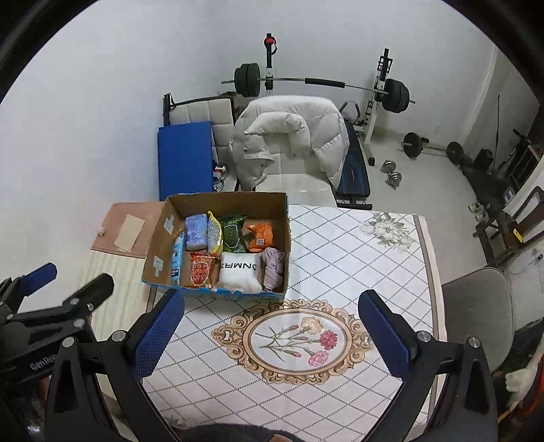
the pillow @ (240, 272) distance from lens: 45.7 cm
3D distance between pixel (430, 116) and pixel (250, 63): 203.2 cm
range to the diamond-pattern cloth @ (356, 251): 54.1 cm
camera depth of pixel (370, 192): 157.7 cm
